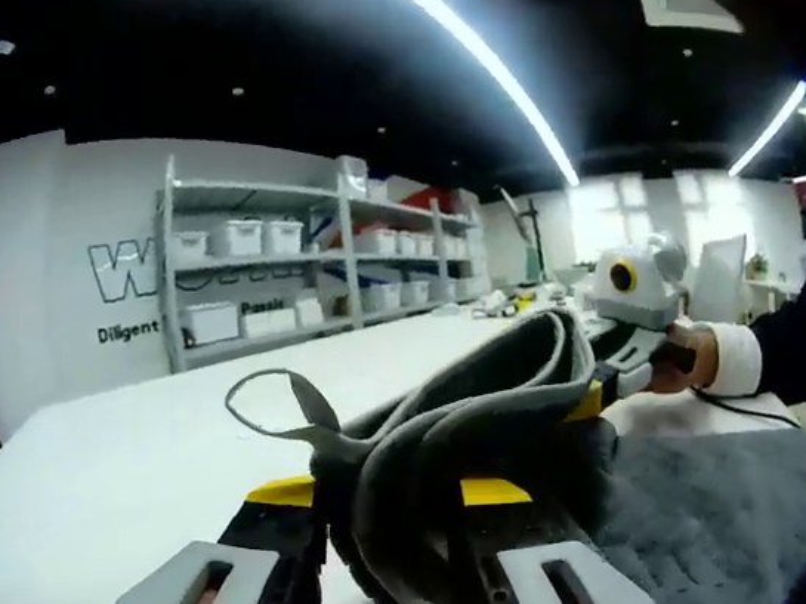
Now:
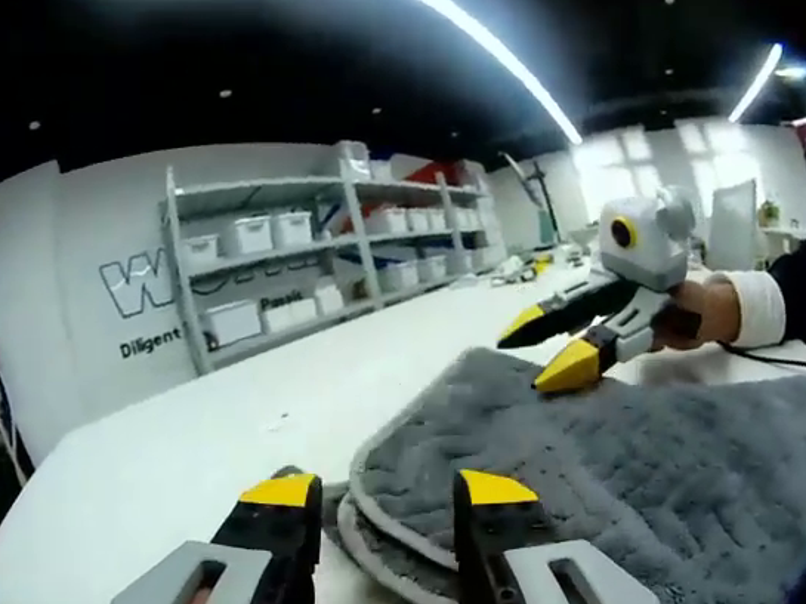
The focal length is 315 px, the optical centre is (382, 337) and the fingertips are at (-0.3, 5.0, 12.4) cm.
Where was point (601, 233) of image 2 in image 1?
[597, 274]
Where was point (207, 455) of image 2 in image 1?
[181, 454]
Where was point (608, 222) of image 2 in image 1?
[608, 264]
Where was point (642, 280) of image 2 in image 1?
[638, 321]
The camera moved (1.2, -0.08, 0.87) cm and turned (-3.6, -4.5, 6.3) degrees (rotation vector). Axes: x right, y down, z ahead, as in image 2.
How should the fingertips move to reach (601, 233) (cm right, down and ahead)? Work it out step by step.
Match in image 1: (597, 274)
Lens distortion: too large to triangulate
Depth: about 20.9 cm
Right of the camera: about 18.5 cm
Down from the camera: about -8.8 cm
From the fingertips = (right, down, depth) - fingertips = (18.5, -8.8, 20.9) - (-0.3, 5.0, 12.4) = (18.8, -13.8, 8.5) cm
Would the fingertips close on that exact spot? no
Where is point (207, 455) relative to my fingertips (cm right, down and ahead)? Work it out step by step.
Match in image 1: (181, 454)
Lens distortion: too large to triangulate
Depth: about 28.9 cm
Right of the camera: about -19.2 cm
Down from the camera: about 12.9 cm
From the fingertips = (right, down, depth) - fingertips = (-19.2, 12.9, 28.9) - (-0.3, 5.0, 12.4) = (-18.9, 7.9, 16.5) cm
Would the fingertips close on that exact spot? no
